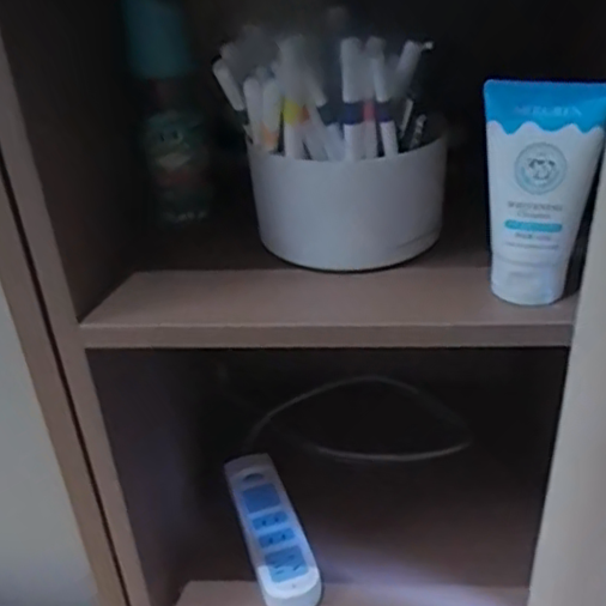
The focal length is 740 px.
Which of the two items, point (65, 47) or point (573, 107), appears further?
point (65, 47)

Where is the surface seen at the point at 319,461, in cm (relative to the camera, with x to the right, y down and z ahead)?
(1.8, 17.3, 80.2)

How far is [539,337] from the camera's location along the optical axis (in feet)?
1.53

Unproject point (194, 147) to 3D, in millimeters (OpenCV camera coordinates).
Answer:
(-87, -125, 604)

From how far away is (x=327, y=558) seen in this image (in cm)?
70.4

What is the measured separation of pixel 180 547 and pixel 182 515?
3.5 cm

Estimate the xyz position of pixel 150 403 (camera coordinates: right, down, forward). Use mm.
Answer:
(-137, 90, 667)

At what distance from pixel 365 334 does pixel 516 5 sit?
0.23m

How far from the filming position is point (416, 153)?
0.50 m

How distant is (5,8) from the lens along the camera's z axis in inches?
16.63

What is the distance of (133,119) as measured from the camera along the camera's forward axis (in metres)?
0.66

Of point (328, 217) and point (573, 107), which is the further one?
point (328, 217)

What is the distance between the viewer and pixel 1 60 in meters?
0.44

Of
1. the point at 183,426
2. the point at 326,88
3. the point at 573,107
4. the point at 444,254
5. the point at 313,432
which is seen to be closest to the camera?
the point at 573,107

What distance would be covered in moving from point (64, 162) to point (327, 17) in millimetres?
279

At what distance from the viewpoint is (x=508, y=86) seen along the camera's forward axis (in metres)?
0.45

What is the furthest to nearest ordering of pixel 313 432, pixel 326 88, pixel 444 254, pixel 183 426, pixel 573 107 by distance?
pixel 313 432
pixel 183 426
pixel 444 254
pixel 326 88
pixel 573 107

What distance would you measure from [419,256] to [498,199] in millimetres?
89

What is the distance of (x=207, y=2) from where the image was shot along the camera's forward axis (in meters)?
0.61

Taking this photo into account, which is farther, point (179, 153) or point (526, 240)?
point (179, 153)

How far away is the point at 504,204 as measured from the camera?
1.526ft

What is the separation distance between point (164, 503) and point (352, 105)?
1.428 feet

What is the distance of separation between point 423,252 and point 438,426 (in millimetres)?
476
